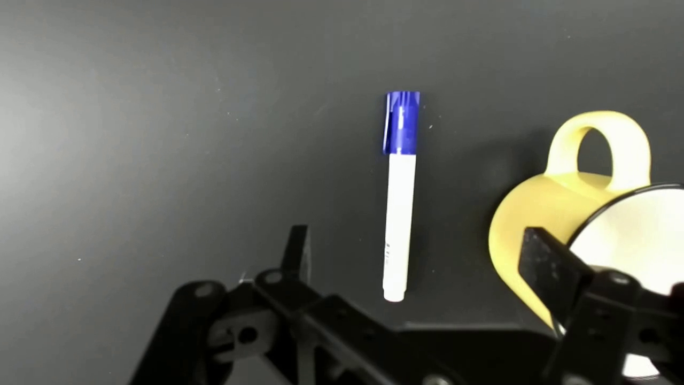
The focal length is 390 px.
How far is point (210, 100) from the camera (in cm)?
23.7
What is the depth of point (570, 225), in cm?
18.1
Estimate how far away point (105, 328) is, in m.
0.262
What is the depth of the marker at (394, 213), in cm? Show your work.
Real size ≈ 13.2 cm
Endpoints: (389, 300), (403, 91)
Size in pixels = √((403 - 389)² + (300 - 91)²) = 209 px
Distance from the camera = focal length · real size / size in pixels = 390 · 13.2 / 209 = 24.6 cm
